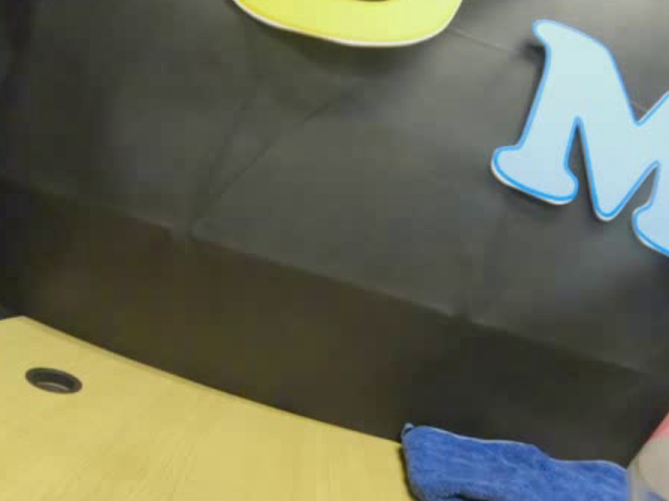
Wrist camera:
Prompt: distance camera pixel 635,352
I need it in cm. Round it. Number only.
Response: 56

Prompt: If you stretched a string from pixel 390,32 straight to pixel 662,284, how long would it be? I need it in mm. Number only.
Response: 539

